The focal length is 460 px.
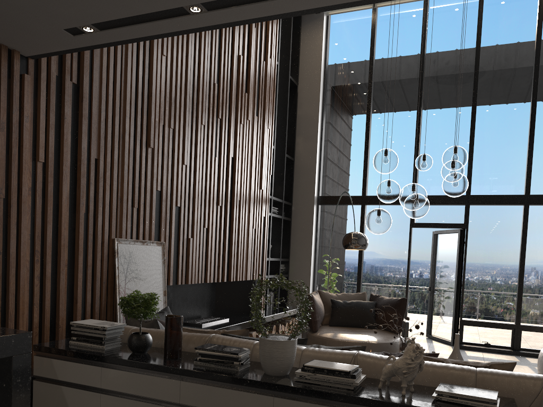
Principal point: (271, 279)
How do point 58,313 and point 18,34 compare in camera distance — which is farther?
point 58,313

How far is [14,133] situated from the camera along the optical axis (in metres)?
3.10

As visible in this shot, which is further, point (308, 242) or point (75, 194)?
point (308, 242)

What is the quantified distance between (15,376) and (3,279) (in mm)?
2405

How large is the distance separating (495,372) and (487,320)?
224 inches

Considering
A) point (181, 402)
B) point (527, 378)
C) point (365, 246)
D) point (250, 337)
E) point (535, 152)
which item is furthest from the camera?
point (535, 152)

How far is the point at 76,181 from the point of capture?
3.65 metres

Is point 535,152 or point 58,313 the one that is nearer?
point 58,313

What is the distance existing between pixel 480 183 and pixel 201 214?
486 cm

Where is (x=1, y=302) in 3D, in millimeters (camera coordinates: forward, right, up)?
(3126, -1820, -157)

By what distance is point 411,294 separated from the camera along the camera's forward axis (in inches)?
493

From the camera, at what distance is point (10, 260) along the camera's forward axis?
3.14 meters

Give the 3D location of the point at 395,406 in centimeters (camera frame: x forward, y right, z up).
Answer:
(218, 58, -60)

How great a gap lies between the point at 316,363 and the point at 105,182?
2.52 metres

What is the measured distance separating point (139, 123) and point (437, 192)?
17.7 feet

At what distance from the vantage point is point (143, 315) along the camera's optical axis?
2.92m

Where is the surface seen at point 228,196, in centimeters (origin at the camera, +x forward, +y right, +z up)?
(592, -54, 105)

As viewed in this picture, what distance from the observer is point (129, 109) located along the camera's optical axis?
13.5 feet

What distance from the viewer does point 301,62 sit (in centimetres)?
845

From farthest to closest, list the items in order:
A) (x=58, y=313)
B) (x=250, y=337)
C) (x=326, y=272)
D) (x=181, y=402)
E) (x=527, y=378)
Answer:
(x=326, y=272)
(x=58, y=313)
(x=250, y=337)
(x=181, y=402)
(x=527, y=378)

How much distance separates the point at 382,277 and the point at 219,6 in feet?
21.0

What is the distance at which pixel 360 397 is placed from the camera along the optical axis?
224 cm

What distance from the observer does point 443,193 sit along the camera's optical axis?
7836 mm
